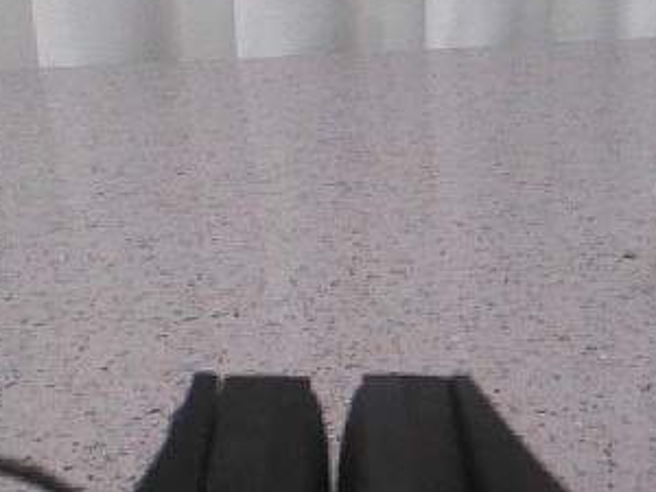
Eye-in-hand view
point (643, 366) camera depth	32.0 cm.
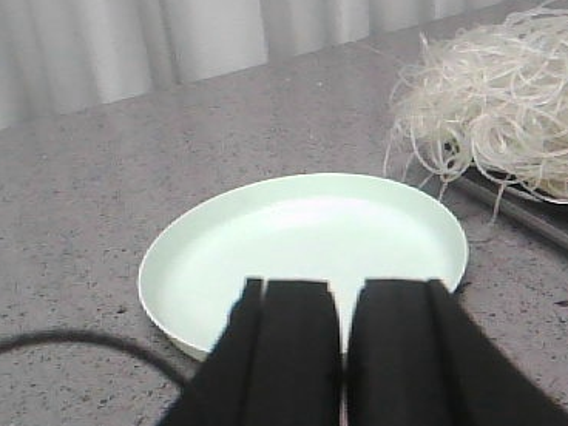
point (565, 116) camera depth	42.4 cm.
